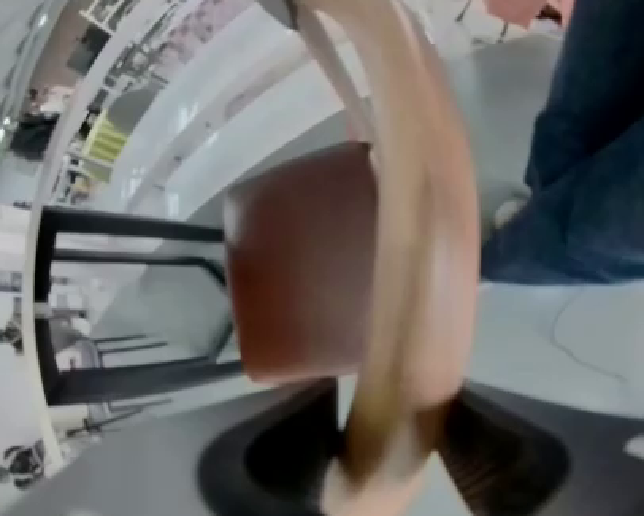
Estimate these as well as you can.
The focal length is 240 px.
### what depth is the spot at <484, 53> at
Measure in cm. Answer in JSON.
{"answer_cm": 68.1}

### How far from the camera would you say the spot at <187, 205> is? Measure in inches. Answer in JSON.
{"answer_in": 56.1}

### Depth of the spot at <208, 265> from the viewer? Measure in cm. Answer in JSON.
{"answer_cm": 106.5}

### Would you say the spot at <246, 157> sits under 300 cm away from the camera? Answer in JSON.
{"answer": true}

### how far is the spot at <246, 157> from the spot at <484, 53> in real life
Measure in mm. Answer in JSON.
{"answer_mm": 1234}

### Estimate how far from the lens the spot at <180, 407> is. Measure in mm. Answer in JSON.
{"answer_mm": 1254}

